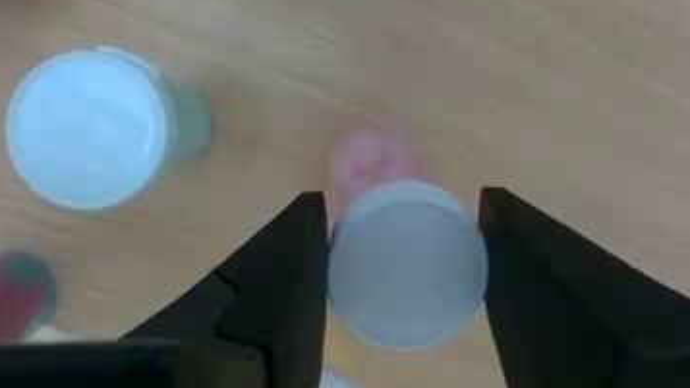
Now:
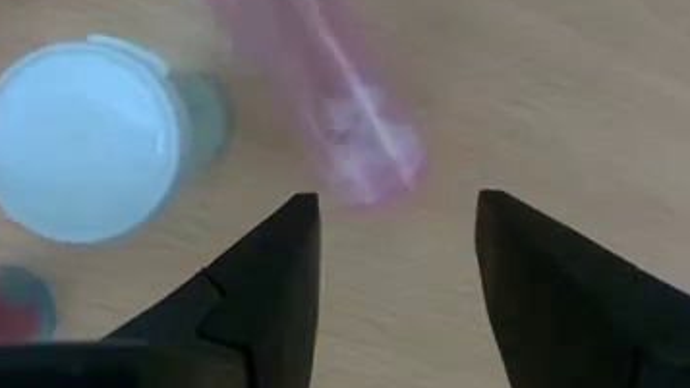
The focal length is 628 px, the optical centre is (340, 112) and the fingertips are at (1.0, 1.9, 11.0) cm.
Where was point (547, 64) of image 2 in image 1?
[487, 77]
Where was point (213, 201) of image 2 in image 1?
[194, 194]
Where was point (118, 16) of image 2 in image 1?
[115, 32]
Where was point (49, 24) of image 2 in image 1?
[56, 39]
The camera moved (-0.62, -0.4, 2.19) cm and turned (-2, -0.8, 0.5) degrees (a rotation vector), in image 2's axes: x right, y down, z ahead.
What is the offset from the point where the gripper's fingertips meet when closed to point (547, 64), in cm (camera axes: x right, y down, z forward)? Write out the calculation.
Same point in image 1: (487, 77)
Lens distortion: small
Without the rotation = (487, 77) rotated by (2, 0.8, -0.5) degrees = (496, 53)
Disparity in x = 496 - 547 = -51 px
Pixels from centre = 496 - 340 = 156 px
Depth = (focal length * move right - pixels from centre * move ahead) / disparity = (628 * (-0.62) - 156 * 2.19) / (-51) = (-389.36 - 341.64) / (-51) = -731 / (-51) = 14.3 cm
Right of the camera = (x - centre x) * depth / focal length = (547 - 340) * 14.3 / 628 = 4.7 cm
Down from the camera = (y - centre y) * depth / focal length = (64 - 112) * 14.3 / 628 = -1.1 cm
Offset = (right, down, depth) - fingertips = (4.7, -1.1, 14.3) - (1.0, 1.9, 11.0) = (3.7, -3.0, 3.3) cm
Is that point where the fingertips would close? no
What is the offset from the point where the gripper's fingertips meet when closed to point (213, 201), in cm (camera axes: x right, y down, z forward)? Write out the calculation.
Same point in image 1: (194, 194)
Lens distortion: small
Without the rotation = (194, 194) rotated by (2, 0.8, -0.5) degrees = (204, 173)
Disparity in y = 173 - 201 = -28 px
Pixels from centre = 173 - 112 = 61 px
Depth = (focal length * move down - pixels from centre * move ahead) / disparity = (628 * (-0.4) - 61 * 2.19) / (-28) = (-251.2 - 133.59) / (-28) = -384.79 / (-28) = 13.7 cm
Right of the camera = (x - centre x) * depth / focal length = (213 - 340) * 13.7 / 628 = -2.8 cm
Down from the camera = (y - centre y) * depth / focal length = (201 - 112) * 13.7 / 628 = 1.9 cm
Offset = (right, down, depth) - fingertips = (-2.8, 1.9, 13.7) - (1.0, 1.9, 11.0) = (-3.8, 0.0, 2.7) cm
Is that point where the fingertips would close? no
